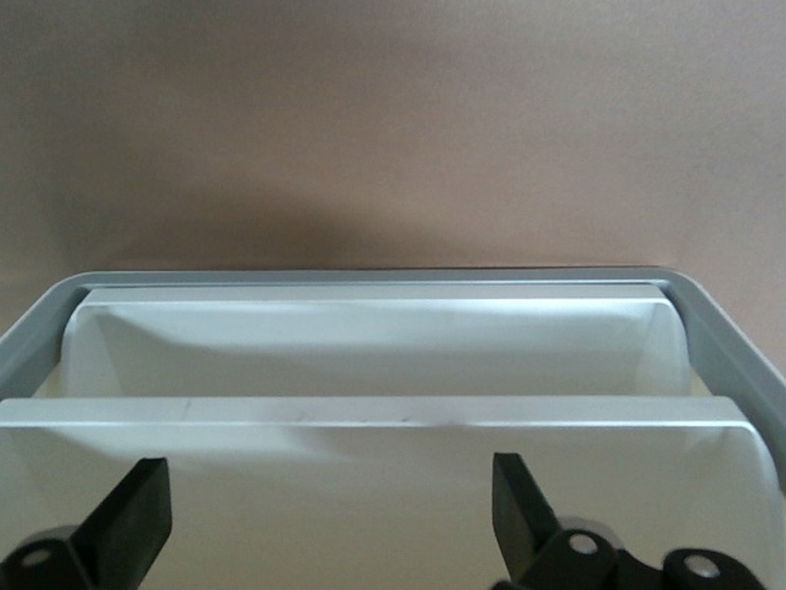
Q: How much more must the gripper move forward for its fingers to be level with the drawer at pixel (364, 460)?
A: About 1.3 centimetres.
